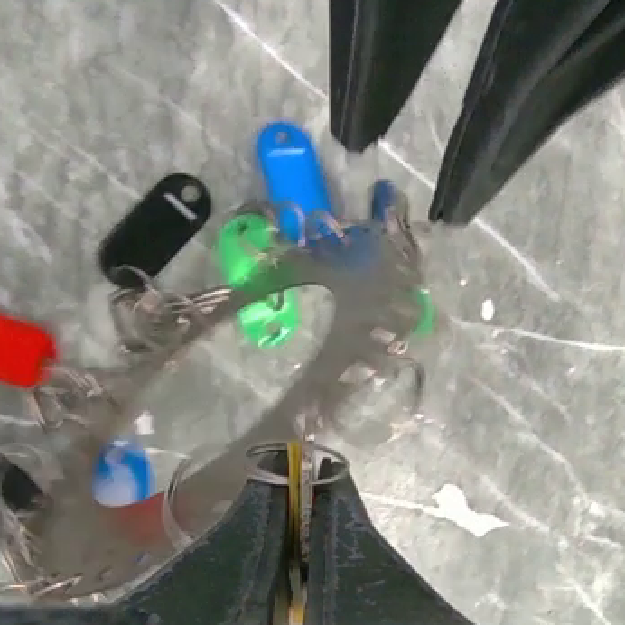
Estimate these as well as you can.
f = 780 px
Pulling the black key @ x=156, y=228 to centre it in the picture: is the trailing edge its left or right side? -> left
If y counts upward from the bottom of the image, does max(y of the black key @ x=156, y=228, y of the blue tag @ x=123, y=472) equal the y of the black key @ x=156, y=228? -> yes
